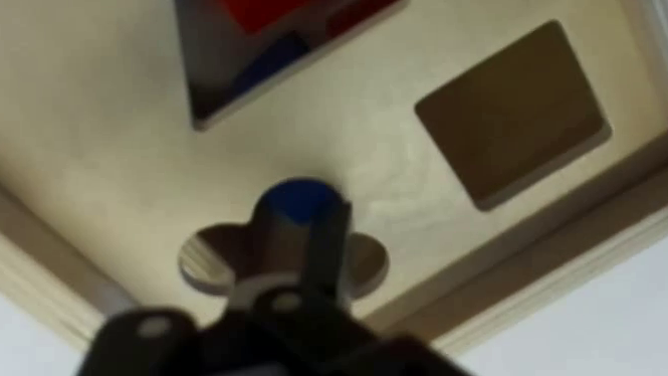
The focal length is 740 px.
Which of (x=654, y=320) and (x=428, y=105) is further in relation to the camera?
(x=654, y=320)

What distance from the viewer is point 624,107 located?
0.156 m

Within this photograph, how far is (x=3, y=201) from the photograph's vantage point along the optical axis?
0.460 ft

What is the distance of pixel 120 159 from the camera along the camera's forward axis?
0.143 m

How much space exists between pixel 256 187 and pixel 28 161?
41 mm

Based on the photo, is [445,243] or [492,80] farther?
[445,243]

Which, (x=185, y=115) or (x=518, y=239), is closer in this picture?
(x=185, y=115)

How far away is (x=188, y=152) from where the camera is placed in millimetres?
144

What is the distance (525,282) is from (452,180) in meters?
0.030

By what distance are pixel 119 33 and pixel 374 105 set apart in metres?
0.049

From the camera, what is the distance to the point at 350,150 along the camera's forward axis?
151mm

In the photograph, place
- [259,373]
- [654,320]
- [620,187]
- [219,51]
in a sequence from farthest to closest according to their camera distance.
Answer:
[654,320] → [620,187] → [219,51] → [259,373]

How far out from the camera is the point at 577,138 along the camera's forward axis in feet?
0.521

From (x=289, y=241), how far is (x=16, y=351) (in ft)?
0.715

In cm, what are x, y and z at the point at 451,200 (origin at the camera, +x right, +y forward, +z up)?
(2.6, 16.2, -0.3)

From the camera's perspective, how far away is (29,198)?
0.144 meters

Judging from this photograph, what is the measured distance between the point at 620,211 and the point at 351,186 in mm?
63

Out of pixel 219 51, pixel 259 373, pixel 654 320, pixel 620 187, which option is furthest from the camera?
pixel 654 320

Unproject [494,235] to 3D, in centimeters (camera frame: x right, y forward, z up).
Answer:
(3.7, 16.9, -1.1)

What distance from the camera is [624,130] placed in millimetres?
159

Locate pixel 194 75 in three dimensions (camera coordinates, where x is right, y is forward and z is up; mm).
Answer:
(-25, 137, 21)

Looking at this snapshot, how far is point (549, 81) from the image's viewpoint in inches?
5.91

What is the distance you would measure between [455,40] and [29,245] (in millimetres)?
88
